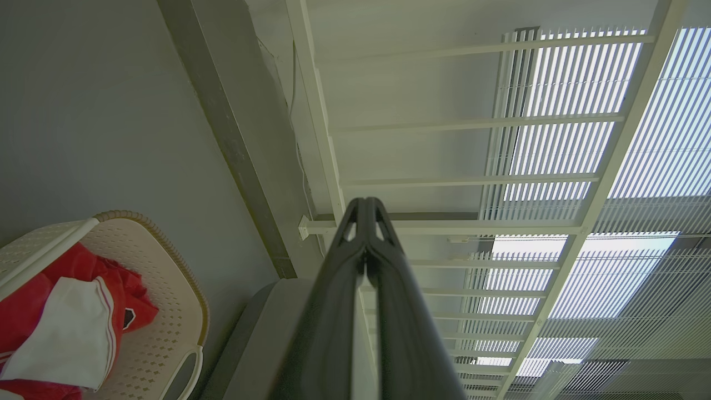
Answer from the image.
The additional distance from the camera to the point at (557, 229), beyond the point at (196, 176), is 28.1 cm.
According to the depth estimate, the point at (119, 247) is 37.3 cm from the camera.
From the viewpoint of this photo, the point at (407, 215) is 120.8 cm away.
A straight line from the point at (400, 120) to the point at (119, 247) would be 87.8 cm long.
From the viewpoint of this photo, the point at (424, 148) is 105.3 cm away.
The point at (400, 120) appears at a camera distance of 100.2 cm.
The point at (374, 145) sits 107.6 cm from the camera.
